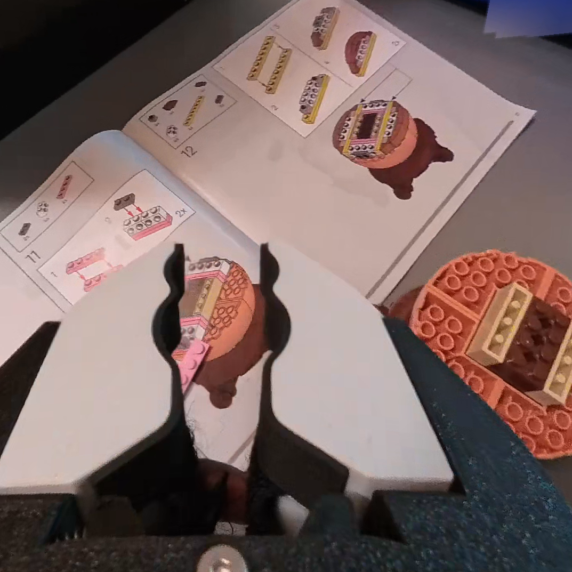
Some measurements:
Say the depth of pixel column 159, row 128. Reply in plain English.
The camera is 24.2 centimeters from pixel column 159, row 128.
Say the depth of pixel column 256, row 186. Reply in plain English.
The camera is 24.6 centimeters from pixel column 256, row 186.
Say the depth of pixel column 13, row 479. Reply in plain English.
The camera is 5.9 centimeters from pixel column 13, row 479.
